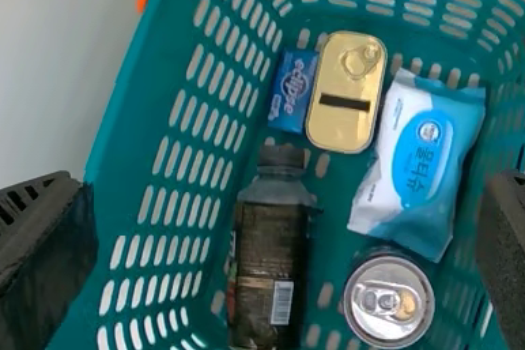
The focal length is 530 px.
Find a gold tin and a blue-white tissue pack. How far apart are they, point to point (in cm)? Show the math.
Gold tin: at (351, 70), depth: about 44.7 cm
Blue-white tissue pack: at (429, 120), depth: about 43.1 cm
Gap across the image: about 7.5 cm
Depth gap = 44.7 - 43.1 = 1.6 cm
Straight-line distance = sqrt(gap across the image^2 + depth gap^2) = sqrt(7.5^2 + 1.6^2) = 7.7 cm
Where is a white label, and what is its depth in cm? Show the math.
Pixel: (282, 308)
Opposite edges: (279, 324), (284, 281)
Span in the image = sqrt((284 - 279)^2 + (324 - 281)^2) = 43 px
Real span: about 3.3 cm
Distance = focal length * real span / span in the image = 530 * 3.3 / 43 = 40.7 cm
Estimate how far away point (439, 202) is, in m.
0.419
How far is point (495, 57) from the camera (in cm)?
45.2
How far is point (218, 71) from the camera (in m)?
0.395
